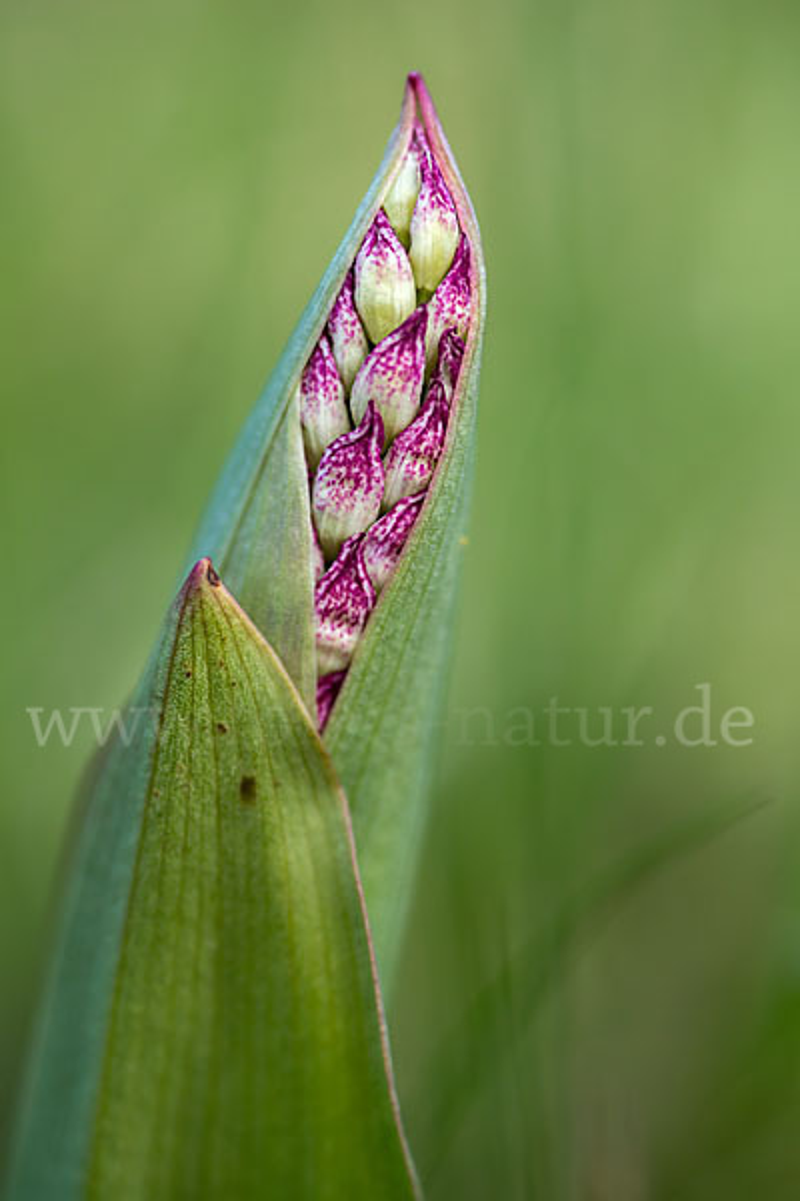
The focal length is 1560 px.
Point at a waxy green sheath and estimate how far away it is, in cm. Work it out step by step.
Location: (411, 597)
Endpoints: (387, 981), (411, 77)
Span in the image = sqrt((411 - 387)^2 + (981 - 77)^2) = 904 px
True span: about 6.8 cm
Distance from the camera = focal length * true span / span in the image = 1560 * 6.8 / 904 = 11.7 cm
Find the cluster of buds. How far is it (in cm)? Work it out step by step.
Location: (385, 403)
Endpoints: (319, 721), (421, 127)
Span in the image = sqrt((421 - 319)^2 + (721 - 127)^2) = 603 px
True span: about 4.2 cm
Distance from the camera = focal length * true span / span in the image = 1560 * 4.2 / 603 = 10.9 cm
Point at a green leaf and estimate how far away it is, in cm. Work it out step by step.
Location: (407, 647)
Endpoints: (383, 975), (423, 87)
Span in the image = sqrt((423 - 383)^2 + (975 - 87)^2) = 889 px
True span: about 6.8 cm
Distance from the camera = focal length * true span / span in the image = 1560 * 6.8 / 889 = 11.9 cm
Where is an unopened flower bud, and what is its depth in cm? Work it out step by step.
Location: (433, 227)
Endpoints: (423, 135), (429, 295)
Span in the image = sqrt((429 - 423)^2 + (295 - 135)^2) = 160 px
True span: about 1.1 cm
Distance from the camera = focal length * true span / span in the image = 1560 * 1.1 / 160 = 10.7 cm
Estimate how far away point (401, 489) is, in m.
0.111
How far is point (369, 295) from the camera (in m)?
0.109
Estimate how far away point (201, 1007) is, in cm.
11.1
